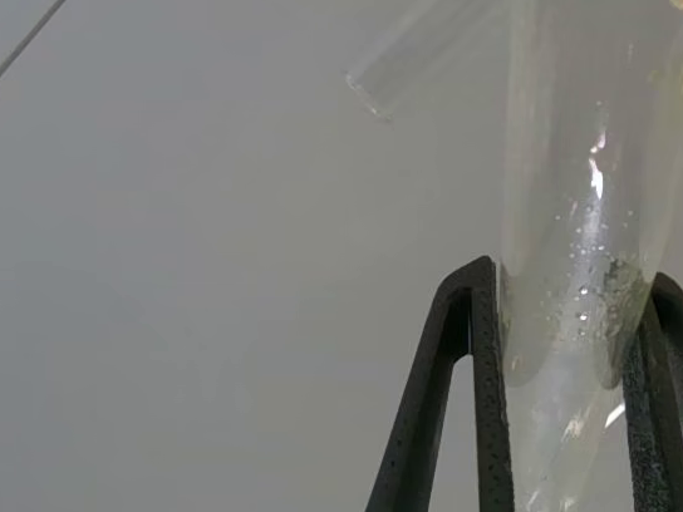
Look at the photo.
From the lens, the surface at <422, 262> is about 434mm away.
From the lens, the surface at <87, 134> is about 514mm away.
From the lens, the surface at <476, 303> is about 122mm away.
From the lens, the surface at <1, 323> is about 530mm away.
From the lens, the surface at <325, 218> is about 456mm away.
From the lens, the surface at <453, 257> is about 428mm away.
